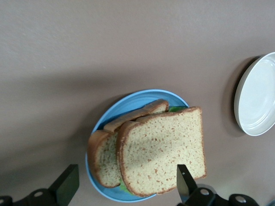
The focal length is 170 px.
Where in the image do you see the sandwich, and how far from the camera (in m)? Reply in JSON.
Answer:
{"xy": [161, 150], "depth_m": 0.231}

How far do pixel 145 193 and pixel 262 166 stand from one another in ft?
1.61

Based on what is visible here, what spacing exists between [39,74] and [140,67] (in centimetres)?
13.8

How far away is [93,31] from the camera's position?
0.22 metres

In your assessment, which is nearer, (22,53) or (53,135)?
(22,53)

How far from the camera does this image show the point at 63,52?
20.9 centimetres

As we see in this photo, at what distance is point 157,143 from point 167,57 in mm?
141

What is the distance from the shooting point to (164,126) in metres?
0.23

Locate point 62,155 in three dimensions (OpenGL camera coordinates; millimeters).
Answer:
(-111, -74, -241)

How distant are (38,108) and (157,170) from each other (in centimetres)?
17.7

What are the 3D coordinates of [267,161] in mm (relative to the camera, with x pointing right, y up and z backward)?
(410, -181, -526)

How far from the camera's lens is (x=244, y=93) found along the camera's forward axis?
38.1 cm

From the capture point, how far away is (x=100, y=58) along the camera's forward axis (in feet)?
0.76

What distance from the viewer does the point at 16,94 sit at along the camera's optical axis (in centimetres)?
19.8

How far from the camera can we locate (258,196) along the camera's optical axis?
0.56 meters

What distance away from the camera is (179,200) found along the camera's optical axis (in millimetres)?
381

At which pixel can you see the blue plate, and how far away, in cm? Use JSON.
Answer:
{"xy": [129, 103], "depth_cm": 25.0}

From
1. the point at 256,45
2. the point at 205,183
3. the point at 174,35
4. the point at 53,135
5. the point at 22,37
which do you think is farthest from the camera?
the point at 205,183

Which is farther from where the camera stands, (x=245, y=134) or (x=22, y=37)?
(x=245, y=134)
